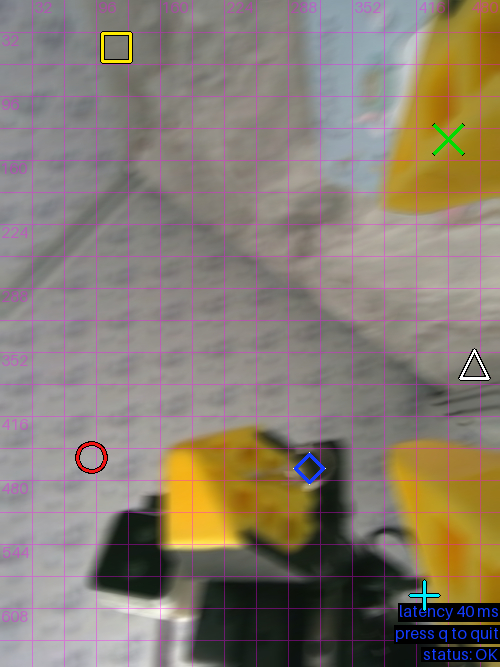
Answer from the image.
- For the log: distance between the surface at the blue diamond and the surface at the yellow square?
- Straight line: 56.3 cm.
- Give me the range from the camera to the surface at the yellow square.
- Roughly 50.5 cm from the viewpoint.
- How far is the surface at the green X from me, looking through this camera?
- I'd say 6.3 cm.
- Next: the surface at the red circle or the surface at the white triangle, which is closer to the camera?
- Should be the surface at the white triangle.
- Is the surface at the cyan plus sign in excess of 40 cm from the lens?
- Yes.
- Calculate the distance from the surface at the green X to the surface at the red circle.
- Estimated: 72.8 cm.
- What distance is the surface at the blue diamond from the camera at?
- 18.2 cm from the camera.
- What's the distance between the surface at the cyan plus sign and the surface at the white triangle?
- Roughly 35.0 cm in a straight line.
